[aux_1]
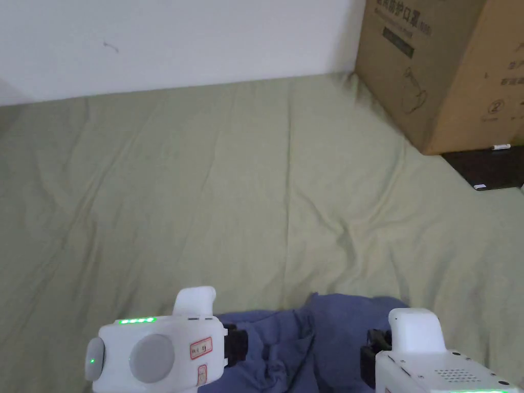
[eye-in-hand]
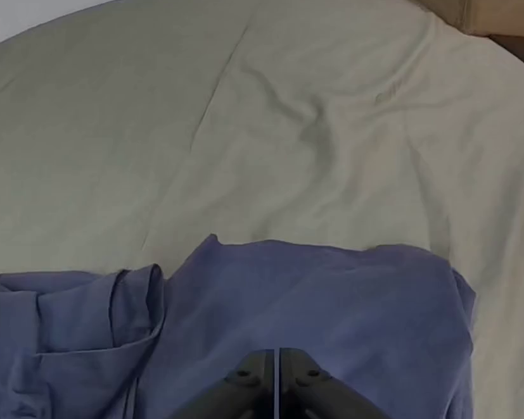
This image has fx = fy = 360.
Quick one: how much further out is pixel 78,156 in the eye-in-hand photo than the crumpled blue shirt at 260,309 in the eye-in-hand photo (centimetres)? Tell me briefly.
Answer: 18.3 centimetres more distance.
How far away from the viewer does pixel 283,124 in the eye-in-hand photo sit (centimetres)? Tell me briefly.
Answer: Maybe 36.1 centimetres.
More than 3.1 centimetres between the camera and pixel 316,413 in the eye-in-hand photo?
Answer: Yes.
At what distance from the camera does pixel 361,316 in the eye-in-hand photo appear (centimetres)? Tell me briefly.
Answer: Estimated at 17.3 centimetres.
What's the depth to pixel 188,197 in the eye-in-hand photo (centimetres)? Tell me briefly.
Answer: It's roughly 30.7 centimetres from the lens.
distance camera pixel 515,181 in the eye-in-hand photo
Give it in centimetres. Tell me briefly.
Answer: The depth is 27.8 centimetres.
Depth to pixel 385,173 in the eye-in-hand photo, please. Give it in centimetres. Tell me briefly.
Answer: Somewhere near 30.1 centimetres.
